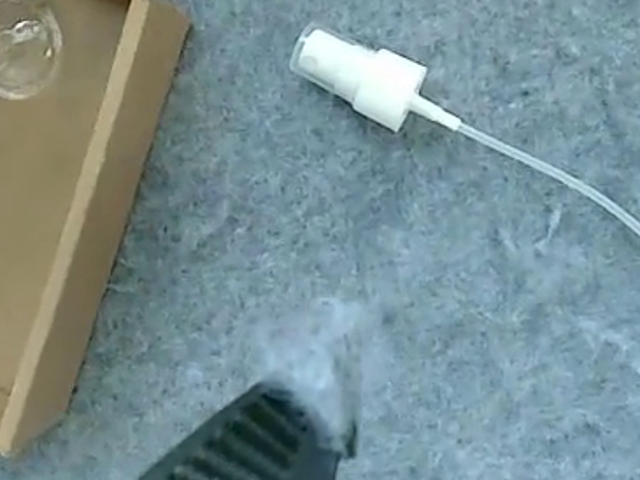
Q1. How far off is point (253,426) from whoever took this picture? Tell me briefly.
A1. Relative to the camera, point (253,426) sits at a depth of 4.3 inches.

Q2. What's the camera depth reading for point (388,30)? Tell me briefly.
A2. Looking through the camera, point (388,30) is about 10.5 inches away.

Q3. Camera distance of point (551,368)? Tell me briefly.
A3. Point (551,368) has a depth from the camera of 10.5 inches.

Q4. Give the depth of point (118,349) relative to the camera. Tell me briefly.
A4. Point (118,349) lies at roughly 11.7 inches from the camera.

